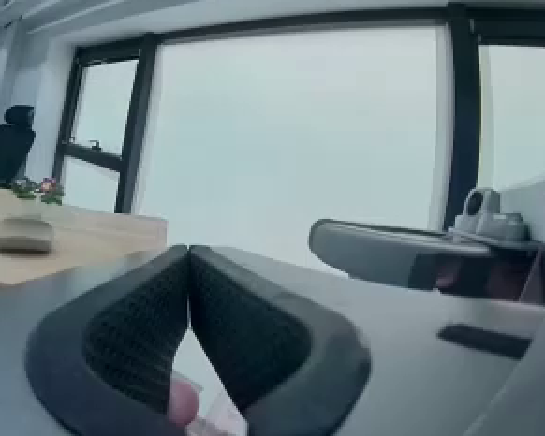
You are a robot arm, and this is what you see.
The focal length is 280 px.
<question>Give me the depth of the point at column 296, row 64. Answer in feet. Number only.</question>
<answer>4</answer>
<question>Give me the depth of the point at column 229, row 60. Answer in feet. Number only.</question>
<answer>5</answer>
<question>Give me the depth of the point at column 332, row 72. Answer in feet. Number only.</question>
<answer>4</answer>
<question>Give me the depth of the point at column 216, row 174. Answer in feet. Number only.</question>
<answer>5</answer>
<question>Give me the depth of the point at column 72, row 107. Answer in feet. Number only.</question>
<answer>6</answer>
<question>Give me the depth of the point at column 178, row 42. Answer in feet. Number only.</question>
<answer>5</answer>
